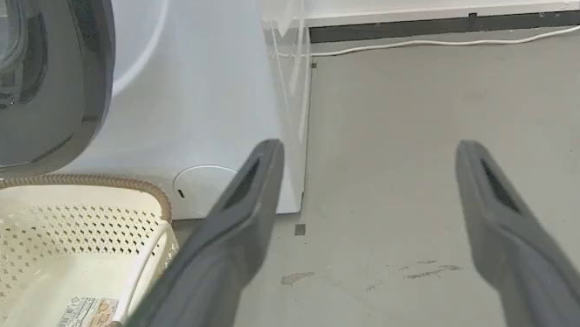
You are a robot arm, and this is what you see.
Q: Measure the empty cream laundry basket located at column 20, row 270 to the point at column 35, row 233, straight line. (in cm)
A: 5.8 cm
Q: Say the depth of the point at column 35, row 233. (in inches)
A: 26.4 in
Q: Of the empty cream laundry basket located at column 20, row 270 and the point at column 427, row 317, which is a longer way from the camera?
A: the empty cream laundry basket located at column 20, row 270
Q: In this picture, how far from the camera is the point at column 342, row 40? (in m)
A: 1.037 m
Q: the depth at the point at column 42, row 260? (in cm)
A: 69.2 cm
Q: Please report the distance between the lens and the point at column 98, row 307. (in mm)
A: 635 mm
